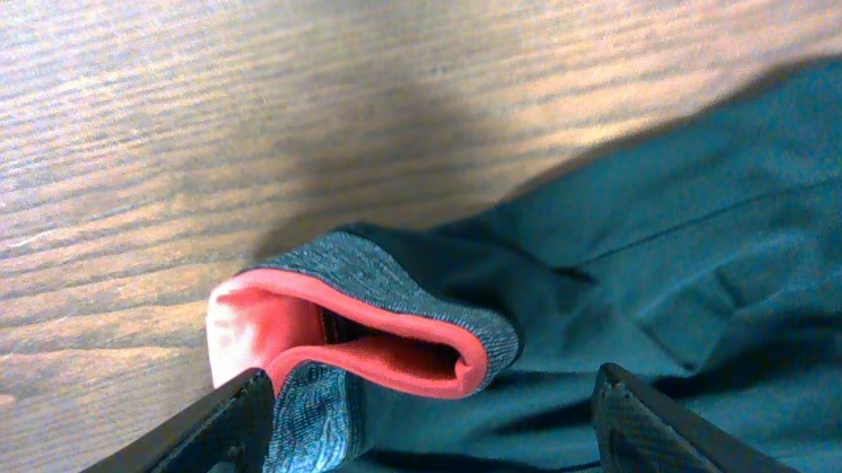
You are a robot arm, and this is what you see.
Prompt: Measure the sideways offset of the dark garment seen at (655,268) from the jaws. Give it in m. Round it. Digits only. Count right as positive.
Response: 0.10

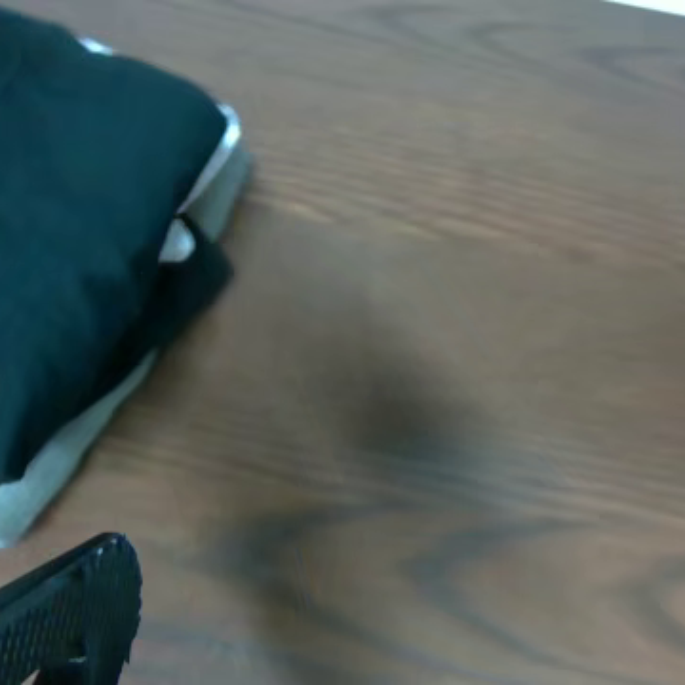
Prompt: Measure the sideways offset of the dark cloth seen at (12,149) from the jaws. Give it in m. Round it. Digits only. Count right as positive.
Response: -0.16

